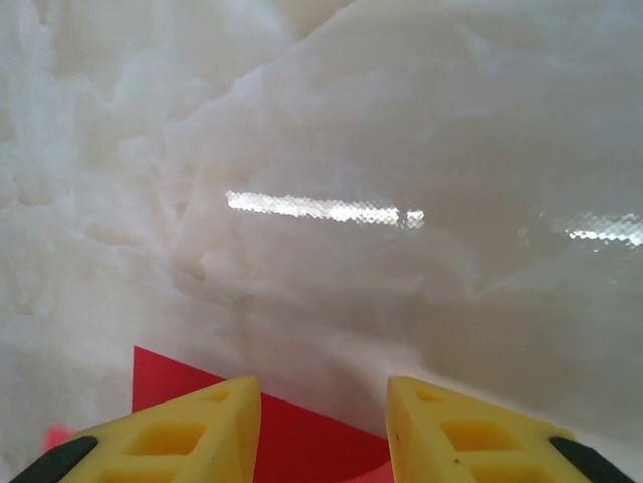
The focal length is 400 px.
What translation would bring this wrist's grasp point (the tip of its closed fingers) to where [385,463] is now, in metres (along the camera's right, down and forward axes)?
(0.017, 0.025, 0.016)

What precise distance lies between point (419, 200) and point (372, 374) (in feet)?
0.157

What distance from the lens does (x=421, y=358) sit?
0.332 feet

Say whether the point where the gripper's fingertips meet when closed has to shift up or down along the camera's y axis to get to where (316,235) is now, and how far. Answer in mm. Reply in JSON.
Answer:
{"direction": "up", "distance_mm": 38}

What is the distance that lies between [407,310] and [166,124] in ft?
0.288

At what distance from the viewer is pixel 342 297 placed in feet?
0.348

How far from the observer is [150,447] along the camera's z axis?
6.9 cm

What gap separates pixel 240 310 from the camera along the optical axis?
0.118 metres

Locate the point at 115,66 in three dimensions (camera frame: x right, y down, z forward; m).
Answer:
(-0.064, -0.055, 0.121)

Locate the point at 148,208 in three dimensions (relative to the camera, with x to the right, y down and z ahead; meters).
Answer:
(-0.055, -0.012, 0.124)

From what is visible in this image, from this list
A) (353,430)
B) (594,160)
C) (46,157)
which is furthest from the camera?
(46,157)

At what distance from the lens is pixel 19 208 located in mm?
145

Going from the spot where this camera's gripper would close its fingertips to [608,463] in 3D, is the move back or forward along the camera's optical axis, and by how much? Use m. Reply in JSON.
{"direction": "back", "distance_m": 0.036}

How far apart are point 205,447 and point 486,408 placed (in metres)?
0.050

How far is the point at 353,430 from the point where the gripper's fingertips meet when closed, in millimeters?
25

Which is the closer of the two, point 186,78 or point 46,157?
point 186,78

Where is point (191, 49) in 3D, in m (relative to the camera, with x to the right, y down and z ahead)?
(-0.037, -0.055, 0.111)

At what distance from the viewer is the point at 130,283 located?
13.1cm

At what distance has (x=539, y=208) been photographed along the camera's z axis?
8.7cm

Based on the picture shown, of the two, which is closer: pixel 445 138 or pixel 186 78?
pixel 445 138

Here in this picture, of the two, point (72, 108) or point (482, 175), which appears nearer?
point (482, 175)

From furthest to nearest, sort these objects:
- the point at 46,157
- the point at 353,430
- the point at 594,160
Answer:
the point at 46,157 → the point at 353,430 → the point at 594,160

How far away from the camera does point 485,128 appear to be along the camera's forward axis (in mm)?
88

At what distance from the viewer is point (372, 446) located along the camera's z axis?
0.360 feet

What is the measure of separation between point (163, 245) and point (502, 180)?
3.88 inches

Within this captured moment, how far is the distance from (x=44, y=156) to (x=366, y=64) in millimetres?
116
